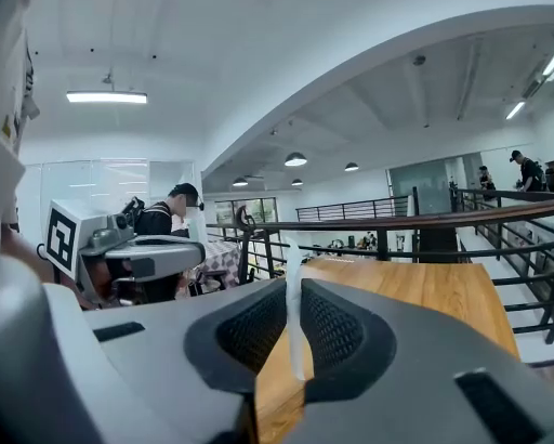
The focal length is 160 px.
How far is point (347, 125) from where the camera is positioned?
14.217 ft

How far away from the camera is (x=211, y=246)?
225.3cm

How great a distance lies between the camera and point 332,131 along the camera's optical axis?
187.87 inches

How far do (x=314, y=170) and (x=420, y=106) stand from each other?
17.165 feet

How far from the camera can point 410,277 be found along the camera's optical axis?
604 mm

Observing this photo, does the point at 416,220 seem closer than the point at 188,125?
Yes

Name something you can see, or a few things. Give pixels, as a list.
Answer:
- straw [294,336]

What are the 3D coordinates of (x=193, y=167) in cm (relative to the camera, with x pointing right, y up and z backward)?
(-187.6, 116.2, -334.9)

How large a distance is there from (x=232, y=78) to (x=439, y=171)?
23.877 feet

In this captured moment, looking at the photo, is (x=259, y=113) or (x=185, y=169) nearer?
(x=259, y=113)

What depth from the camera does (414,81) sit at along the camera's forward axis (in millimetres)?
2057

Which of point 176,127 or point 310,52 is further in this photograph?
point 176,127

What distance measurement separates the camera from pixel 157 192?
2993 mm

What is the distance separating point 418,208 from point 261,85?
6.72 meters

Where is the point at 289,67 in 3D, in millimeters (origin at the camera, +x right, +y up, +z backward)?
(80, 1544, -1234)

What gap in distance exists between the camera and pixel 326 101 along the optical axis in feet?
10.59

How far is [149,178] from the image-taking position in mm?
2830

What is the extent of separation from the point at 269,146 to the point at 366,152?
3887 millimetres
